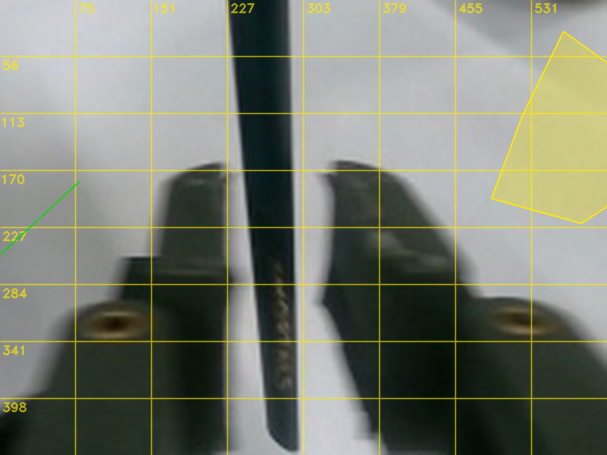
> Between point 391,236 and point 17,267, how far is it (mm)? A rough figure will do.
Looks like 182 mm.
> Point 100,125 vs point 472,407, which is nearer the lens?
Looks like point 472,407.
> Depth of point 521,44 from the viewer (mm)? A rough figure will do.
Somewhere near 264 mm.
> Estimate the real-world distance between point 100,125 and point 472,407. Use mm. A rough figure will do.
Around 236 mm, point to point.
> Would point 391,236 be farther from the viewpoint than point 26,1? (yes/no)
No.
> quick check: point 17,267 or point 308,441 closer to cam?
Should be point 308,441.
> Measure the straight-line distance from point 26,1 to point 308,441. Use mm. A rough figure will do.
The distance is about 313 mm.
